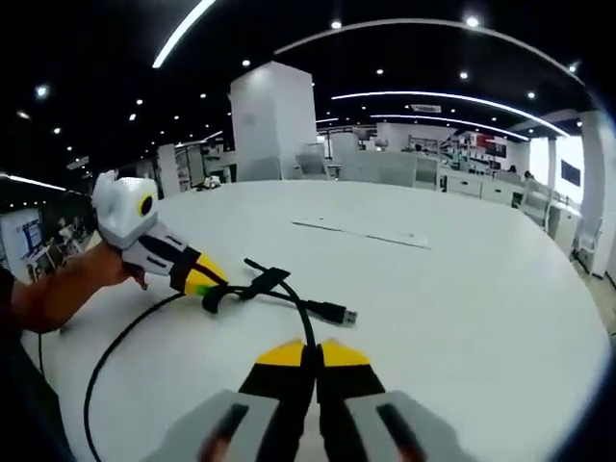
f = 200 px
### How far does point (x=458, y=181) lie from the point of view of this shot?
About 161.4 cm from the camera.

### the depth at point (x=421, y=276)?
The camera is 24.6 cm from point (x=421, y=276).

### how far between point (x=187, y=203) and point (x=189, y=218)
That's roughly 40.1 cm.

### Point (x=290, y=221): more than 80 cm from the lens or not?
No

